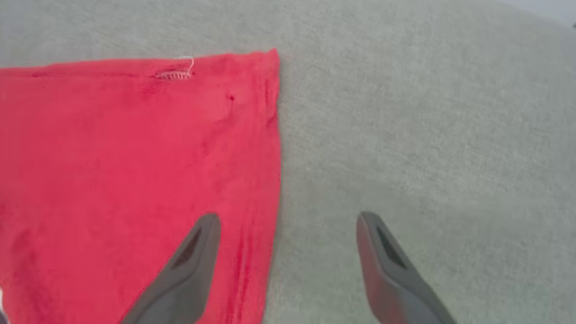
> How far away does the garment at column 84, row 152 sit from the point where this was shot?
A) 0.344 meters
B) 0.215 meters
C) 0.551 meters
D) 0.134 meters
B) 0.215 meters
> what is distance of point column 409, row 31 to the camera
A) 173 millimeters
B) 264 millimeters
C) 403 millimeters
B) 264 millimeters
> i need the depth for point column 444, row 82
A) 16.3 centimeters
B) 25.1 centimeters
B) 25.1 centimeters
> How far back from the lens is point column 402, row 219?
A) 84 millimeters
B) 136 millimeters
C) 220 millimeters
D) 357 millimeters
C) 220 millimeters
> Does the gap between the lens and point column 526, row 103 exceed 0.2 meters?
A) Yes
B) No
A) Yes
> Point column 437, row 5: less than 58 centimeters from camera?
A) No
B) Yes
B) Yes
